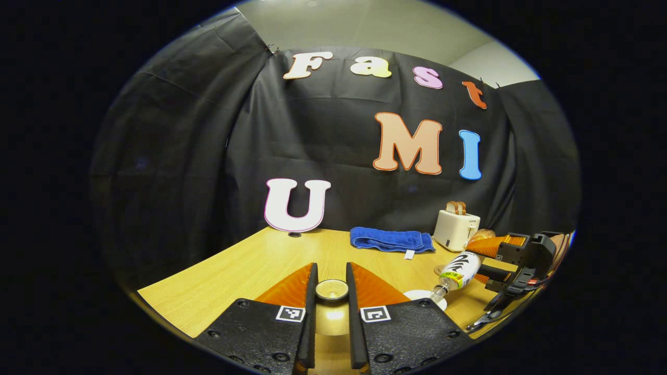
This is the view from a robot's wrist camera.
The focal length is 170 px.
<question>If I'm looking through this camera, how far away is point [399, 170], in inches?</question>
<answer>27.9 in</answer>
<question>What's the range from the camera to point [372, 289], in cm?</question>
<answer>9.7 cm</answer>
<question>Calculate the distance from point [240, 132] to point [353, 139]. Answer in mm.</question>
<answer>531 mm</answer>
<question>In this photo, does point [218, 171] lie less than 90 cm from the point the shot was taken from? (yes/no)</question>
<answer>Yes</answer>
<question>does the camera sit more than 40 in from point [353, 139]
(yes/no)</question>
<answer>No</answer>
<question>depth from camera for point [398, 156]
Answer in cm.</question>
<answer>70.7 cm</answer>
